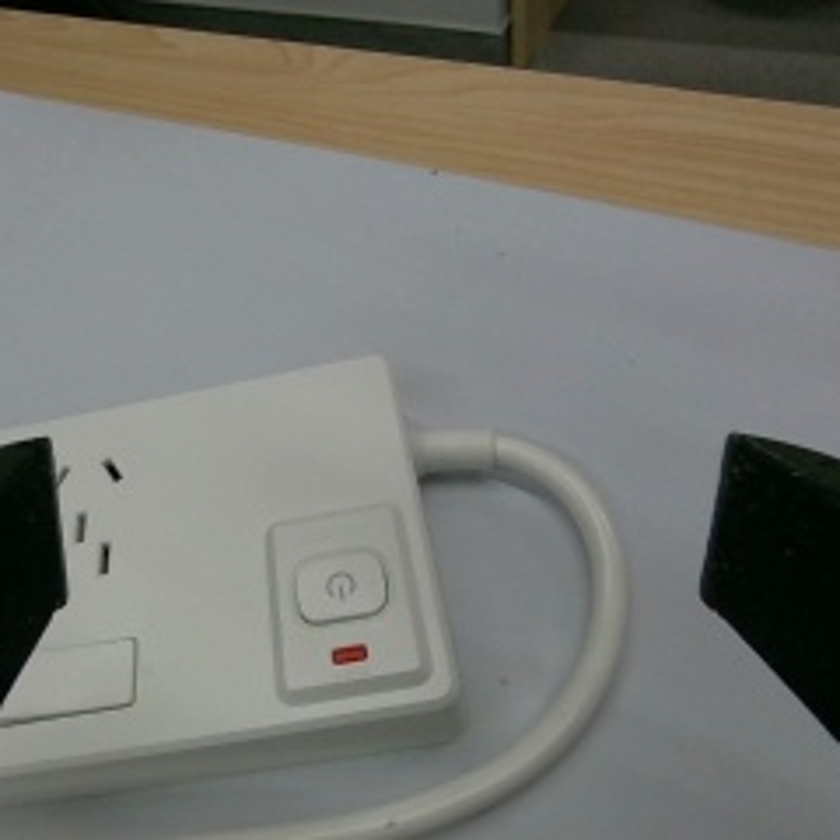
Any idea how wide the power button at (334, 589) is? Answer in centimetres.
about 1.3 centimetres
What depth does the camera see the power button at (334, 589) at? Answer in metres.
about 0.151 metres
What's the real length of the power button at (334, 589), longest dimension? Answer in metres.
about 0.019 metres
